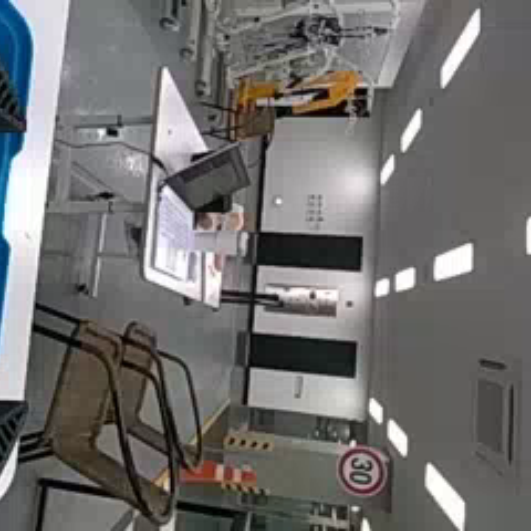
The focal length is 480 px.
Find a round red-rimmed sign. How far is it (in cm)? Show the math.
Location: (361, 463)
Edge pixels: (339, 472), (388, 472)
Apparent span = 388 - 339 = 49 px
True span ≈ 45.3 cm
Distance = focal length × true span / apparent span = 480 × 45.3 / 49 = 443.8 cm
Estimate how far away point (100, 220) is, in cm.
249.0
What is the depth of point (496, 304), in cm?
404.4
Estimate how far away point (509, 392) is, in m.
3.60
